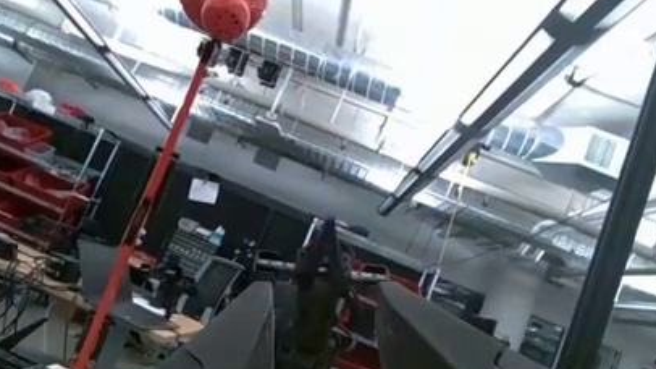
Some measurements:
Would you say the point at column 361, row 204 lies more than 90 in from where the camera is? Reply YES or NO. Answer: YES
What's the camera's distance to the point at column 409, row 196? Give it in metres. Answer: 5.211 m
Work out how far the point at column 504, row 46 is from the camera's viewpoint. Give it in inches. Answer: 148.1 in
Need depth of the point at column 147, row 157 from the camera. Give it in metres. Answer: 5.208 m
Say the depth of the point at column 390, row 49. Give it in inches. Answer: 170.2 in
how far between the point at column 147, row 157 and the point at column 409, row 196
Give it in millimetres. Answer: 2651 mm
